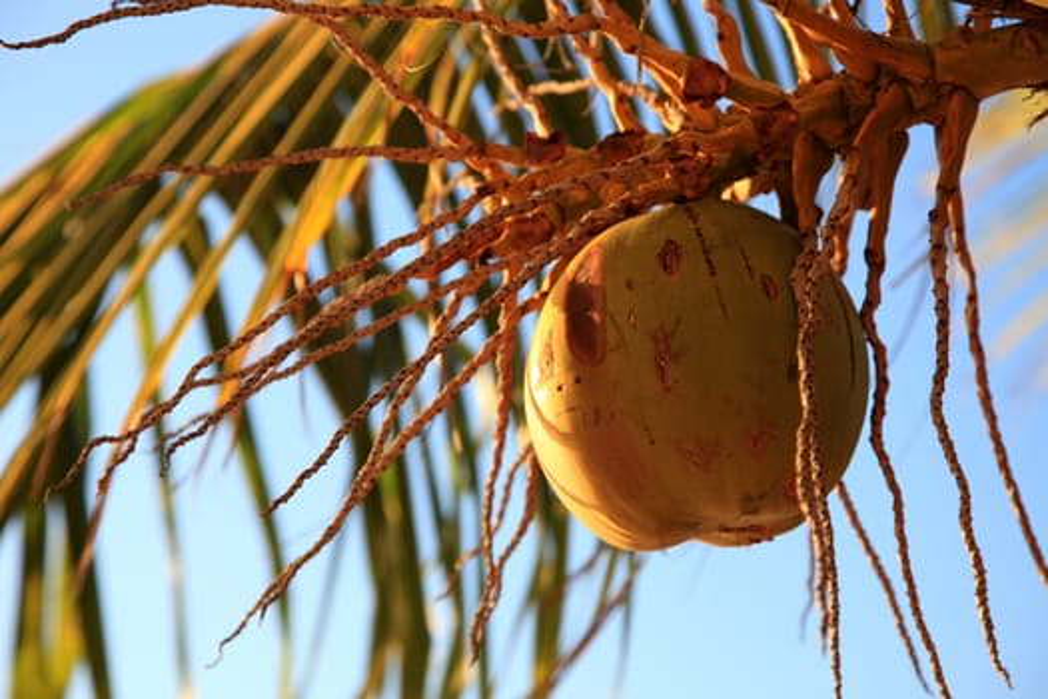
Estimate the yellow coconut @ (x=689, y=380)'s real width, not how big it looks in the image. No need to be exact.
0.2 m
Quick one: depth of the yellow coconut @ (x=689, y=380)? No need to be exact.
1.5 m
